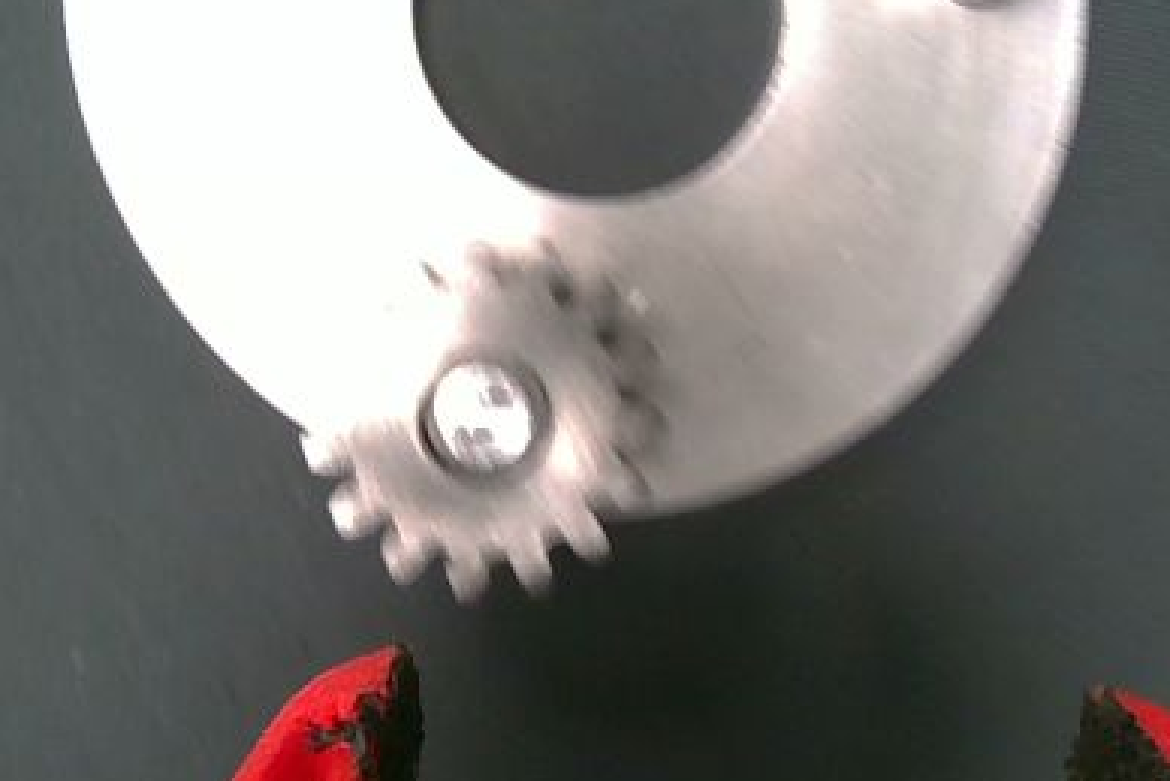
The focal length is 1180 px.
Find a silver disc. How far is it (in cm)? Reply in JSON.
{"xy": [281, 158], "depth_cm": 15.4}
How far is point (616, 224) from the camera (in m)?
0.162
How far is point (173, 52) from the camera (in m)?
0.150
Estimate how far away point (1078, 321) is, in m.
0.180
